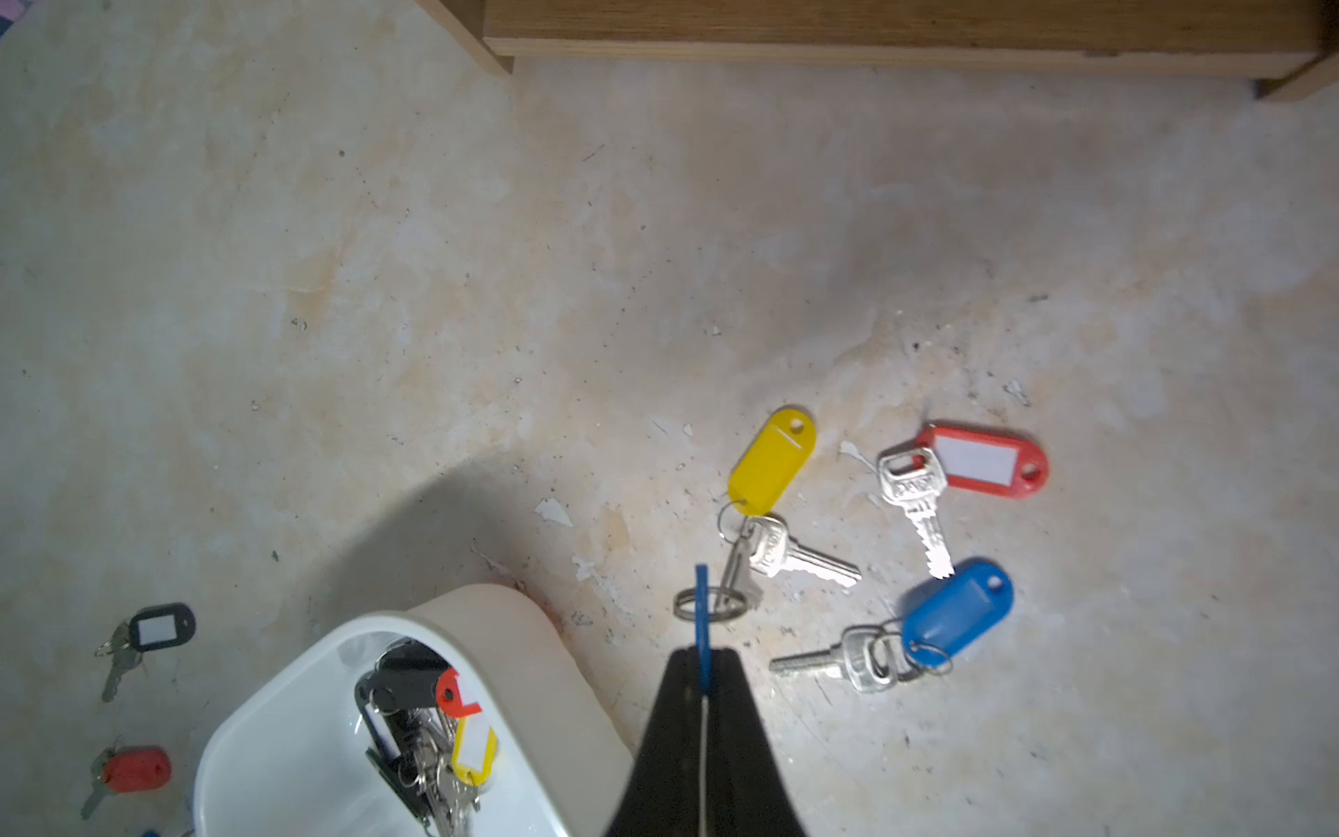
Q: How far does the yellow tag at column 774, row 460 sit from the red tag at column 997, row 463?
A) 86 mm B) 22 mm C) 43 mm
A: A) 86 mm
Q: the red tag at column 997, row 463 how wide
A) 11 mm B) 23 mm C) 5 mm
A: B) 23 mm
Q: Determine the physical width of the yellow tag at column 774, row 460.
A: 22 mm
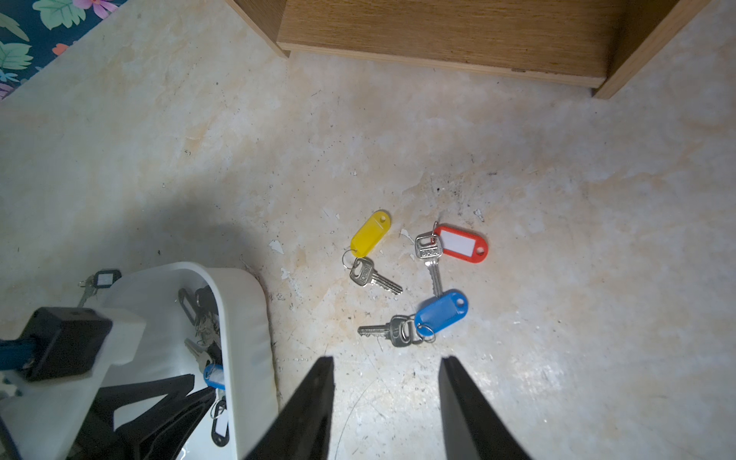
Q: How far does the yellow-tagged key at column 374, row 229 sit from the red-tagged key at column 466, row 245?
A) 83 mm B) 42 mm
A: A) 83 mm
Q: the red-tagged key at column 466, row 245 how wide
A) 23 mm B) 35 mm
A: A) 23 mm
